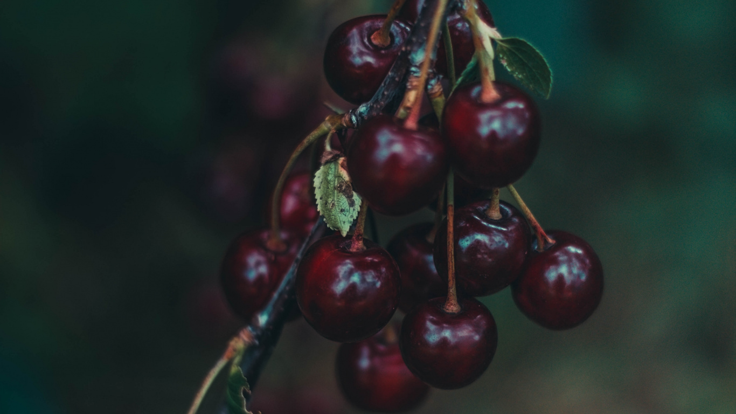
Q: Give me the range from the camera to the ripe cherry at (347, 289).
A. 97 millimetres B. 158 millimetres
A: B
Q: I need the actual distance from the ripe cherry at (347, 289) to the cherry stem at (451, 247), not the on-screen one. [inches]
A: 0.8 inches
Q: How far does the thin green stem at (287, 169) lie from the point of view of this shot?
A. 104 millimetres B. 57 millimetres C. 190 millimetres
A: C
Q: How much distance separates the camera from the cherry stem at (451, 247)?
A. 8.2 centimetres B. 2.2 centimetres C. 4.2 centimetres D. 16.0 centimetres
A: D
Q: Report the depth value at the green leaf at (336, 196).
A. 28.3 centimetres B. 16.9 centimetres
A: B
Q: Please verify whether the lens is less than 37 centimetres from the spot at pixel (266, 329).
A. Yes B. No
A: A
